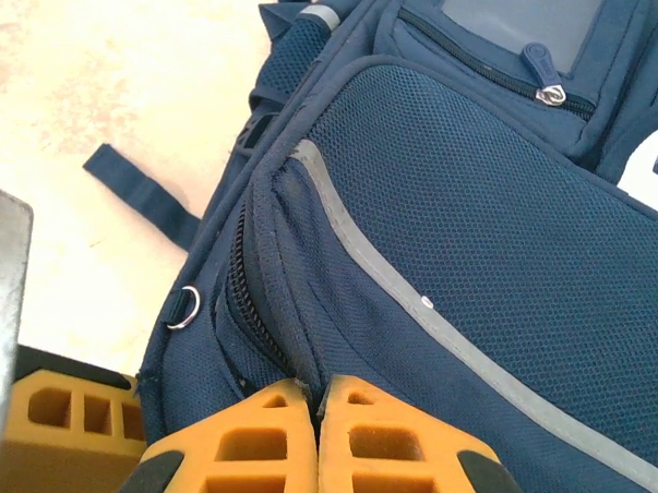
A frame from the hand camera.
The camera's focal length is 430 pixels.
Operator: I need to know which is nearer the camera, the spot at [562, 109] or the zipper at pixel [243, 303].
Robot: zipper at pixel [243, 303]
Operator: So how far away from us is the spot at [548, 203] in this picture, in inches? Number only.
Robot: 6.2
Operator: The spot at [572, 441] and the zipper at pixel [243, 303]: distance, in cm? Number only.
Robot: 11.8
